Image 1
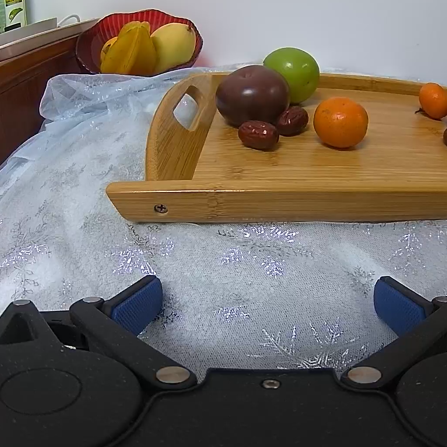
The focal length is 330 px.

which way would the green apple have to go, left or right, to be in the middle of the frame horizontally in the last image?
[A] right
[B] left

B

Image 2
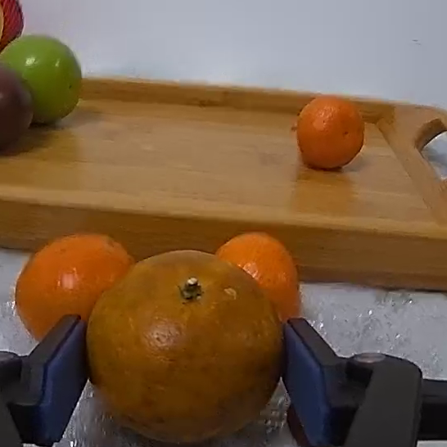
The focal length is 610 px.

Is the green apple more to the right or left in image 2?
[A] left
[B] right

A

